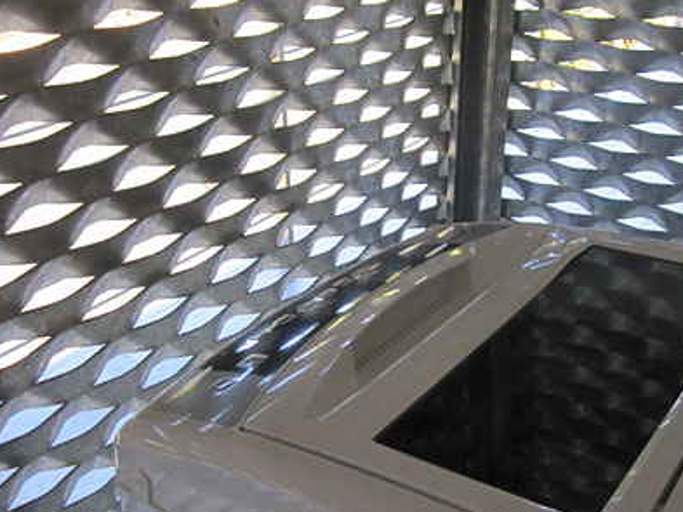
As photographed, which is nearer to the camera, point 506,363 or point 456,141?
point 506,363

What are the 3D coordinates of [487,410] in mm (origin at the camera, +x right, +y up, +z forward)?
(196, -208, 1186)

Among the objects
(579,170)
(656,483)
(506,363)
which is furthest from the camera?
(579,170)

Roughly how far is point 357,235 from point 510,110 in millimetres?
533

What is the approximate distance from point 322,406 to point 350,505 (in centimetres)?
18

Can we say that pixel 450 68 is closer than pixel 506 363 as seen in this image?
No

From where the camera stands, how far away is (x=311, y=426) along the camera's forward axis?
1.11 metres

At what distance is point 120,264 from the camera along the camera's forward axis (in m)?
1.58

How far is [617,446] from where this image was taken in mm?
1066

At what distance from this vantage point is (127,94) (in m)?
1.53

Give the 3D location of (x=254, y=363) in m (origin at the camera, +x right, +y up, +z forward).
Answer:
(-0.12, -0.15, 1.27)

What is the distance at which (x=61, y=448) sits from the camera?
5.23 feet

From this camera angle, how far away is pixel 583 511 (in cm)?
95

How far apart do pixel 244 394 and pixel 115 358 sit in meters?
0.54

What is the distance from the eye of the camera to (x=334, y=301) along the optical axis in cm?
142

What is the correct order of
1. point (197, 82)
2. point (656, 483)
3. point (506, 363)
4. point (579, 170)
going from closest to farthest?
point (656, 483) → point (506, 363) → point (197, 82) → point (579, 170)

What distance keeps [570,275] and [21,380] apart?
93 centimetres

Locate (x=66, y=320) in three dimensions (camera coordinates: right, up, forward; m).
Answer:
(-0.46, -0.11, 1.53)

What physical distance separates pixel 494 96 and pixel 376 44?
41 cm

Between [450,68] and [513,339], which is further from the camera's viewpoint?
[450,68]

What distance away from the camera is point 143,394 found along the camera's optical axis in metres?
1.71

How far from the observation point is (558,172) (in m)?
2.29

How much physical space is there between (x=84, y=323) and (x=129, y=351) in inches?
5.1
